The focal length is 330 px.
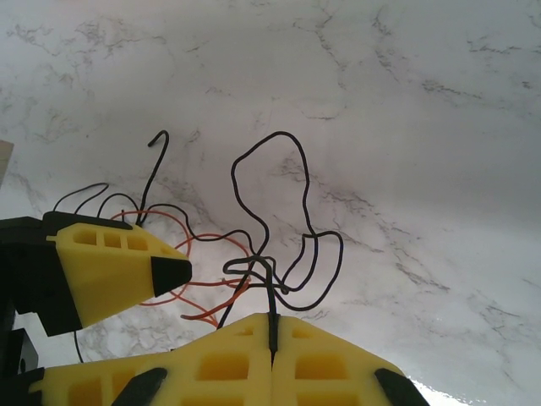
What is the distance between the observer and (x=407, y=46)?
0.632 feet

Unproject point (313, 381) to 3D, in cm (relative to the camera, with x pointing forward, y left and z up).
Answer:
(6.0, -0.8, -3.2)

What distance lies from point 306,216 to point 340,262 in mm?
36

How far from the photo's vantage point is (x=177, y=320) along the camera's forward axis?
0.265m

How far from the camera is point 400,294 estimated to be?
0.190 m

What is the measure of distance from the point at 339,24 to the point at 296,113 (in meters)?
0.061

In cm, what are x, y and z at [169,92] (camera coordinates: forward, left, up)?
(27.7, 8.4, 9.4)

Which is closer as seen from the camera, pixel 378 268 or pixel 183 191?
pixel 378 268

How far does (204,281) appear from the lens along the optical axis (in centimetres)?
25.5

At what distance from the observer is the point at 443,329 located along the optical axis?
180 mm

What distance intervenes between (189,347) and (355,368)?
35mm

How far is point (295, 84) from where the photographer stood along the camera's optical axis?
0.737 ft

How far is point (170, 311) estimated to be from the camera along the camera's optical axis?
26.9cm

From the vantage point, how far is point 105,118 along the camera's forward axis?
31.4 centimetres

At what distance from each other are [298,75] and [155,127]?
0.133 m

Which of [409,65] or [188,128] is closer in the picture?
[409,65]

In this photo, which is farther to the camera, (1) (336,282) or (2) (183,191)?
(2) (183,191)

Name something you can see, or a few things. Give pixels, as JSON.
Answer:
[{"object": "black cable", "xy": [269, 190]}]
